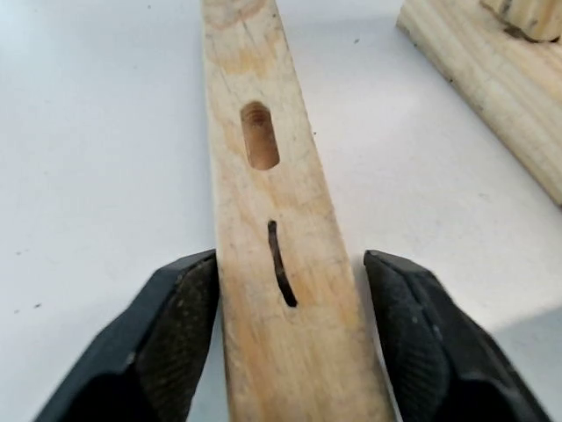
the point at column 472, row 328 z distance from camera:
58mm
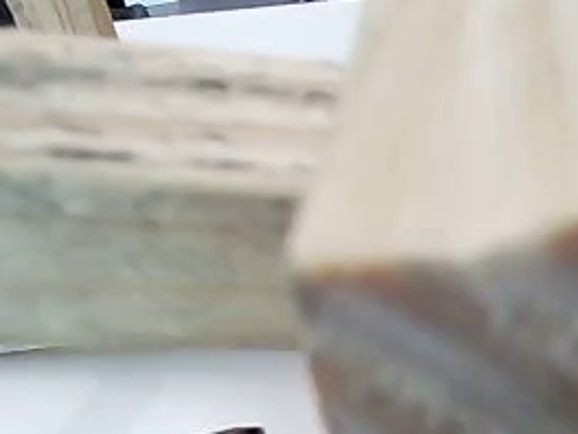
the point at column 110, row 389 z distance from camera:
264mm
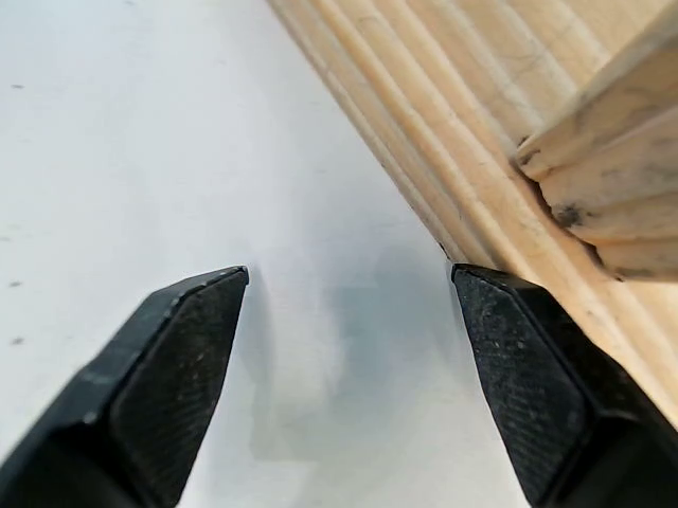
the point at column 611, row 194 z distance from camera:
70mm
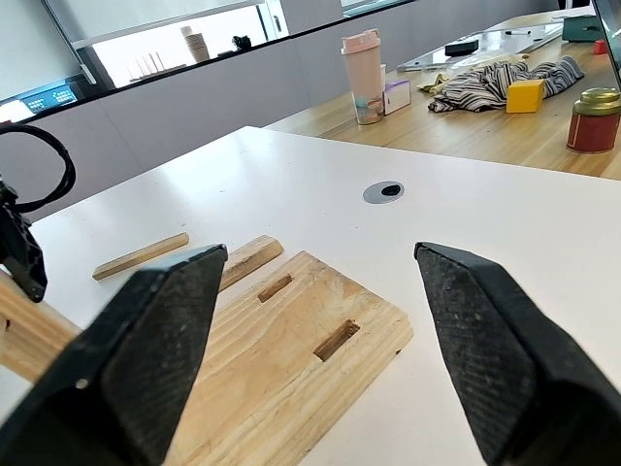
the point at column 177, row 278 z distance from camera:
70mm
